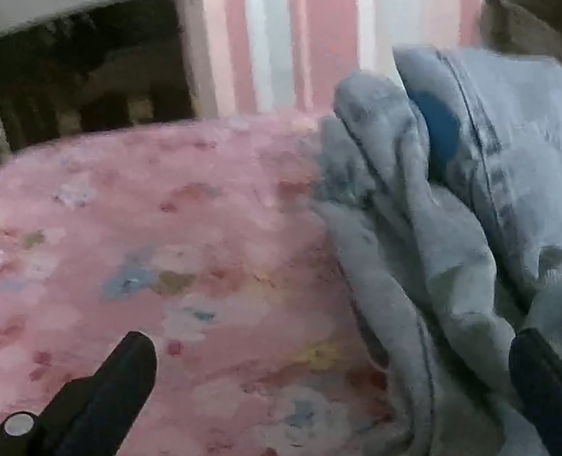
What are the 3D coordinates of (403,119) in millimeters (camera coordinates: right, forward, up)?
(62, 209, 56)

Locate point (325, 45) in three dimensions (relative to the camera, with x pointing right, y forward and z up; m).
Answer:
(0.092, 0.891, 0.401)

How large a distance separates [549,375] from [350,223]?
5.33 inches

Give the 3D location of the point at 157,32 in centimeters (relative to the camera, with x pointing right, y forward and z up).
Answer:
(-18.7, 57.1, 28.3)

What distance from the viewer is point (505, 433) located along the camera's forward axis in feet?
0.37

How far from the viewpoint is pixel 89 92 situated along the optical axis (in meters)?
0.65

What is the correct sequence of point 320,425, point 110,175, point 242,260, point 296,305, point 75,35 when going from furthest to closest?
1. point 75,35
2. point 110,175
3. point 242,260
4. point 296,305
5. point 320,425

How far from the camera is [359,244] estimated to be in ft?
0.62

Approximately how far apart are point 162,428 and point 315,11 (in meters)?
0.87

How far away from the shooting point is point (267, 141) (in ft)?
1.46

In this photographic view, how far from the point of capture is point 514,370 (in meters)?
0.09

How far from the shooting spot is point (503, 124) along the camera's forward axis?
0.18 m

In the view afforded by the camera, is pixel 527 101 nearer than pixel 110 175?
Yes

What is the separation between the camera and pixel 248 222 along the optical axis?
0.33 metres

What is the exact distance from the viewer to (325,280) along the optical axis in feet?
0.87

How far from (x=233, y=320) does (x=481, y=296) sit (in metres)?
0.15

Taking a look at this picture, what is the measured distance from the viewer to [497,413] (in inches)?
4.52

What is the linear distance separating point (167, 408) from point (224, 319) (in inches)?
2.60

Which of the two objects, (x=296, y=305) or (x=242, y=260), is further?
(x=242, y=260)

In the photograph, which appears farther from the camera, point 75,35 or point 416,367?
point 75,35

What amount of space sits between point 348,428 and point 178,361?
0.321 feet

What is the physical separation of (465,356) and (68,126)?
0.75 metres

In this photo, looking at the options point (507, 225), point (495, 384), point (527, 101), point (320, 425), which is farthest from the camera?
point (527, 101)
